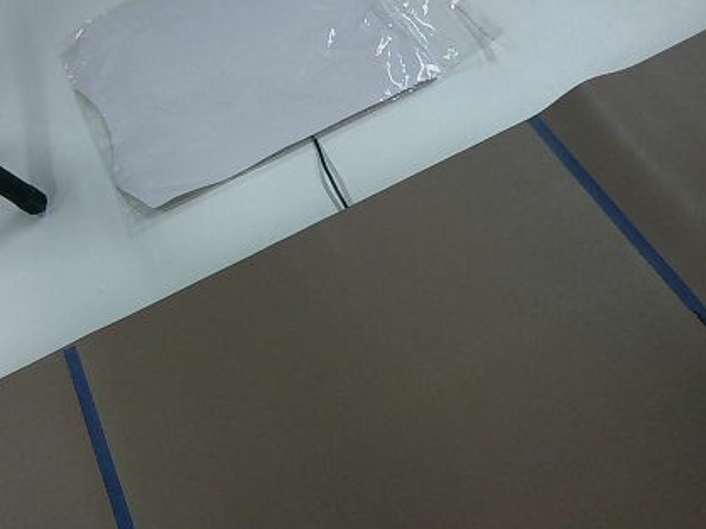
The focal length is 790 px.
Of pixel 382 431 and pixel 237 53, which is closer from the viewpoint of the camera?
pixel 382 431

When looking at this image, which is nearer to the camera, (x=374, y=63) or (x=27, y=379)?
(x=27, y=379)

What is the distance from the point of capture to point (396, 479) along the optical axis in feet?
1.662

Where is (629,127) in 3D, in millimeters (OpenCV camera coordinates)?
(215, -107, 616)

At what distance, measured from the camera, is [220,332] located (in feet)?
1.890

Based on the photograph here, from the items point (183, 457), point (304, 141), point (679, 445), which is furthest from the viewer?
point (304, 141)

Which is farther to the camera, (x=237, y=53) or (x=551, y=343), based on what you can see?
(x=237, y=53)

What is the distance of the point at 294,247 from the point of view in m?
0.604

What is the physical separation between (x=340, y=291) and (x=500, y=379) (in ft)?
0.433

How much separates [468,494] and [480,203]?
8.60 inches

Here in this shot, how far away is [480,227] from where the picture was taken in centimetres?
58.9

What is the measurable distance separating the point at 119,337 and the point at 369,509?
0.749 ft

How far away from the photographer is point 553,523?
0.481m

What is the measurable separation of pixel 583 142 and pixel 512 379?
0.205 m

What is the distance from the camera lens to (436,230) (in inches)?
23.36

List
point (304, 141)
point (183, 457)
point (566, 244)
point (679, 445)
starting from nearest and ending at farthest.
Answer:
point (679, 445), point (183, 457), point (566, 244), point (304, 141)

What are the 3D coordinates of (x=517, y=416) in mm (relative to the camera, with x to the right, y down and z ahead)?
(107, 99, 516)

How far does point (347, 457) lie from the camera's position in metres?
0.518

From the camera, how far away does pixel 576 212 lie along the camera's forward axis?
0.584 m

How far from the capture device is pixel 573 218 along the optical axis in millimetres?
582

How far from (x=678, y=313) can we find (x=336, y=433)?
0.244m

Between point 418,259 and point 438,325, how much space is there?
0.056 metres

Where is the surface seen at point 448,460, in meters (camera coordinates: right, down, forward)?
(0.061, 0.126, 0.508)
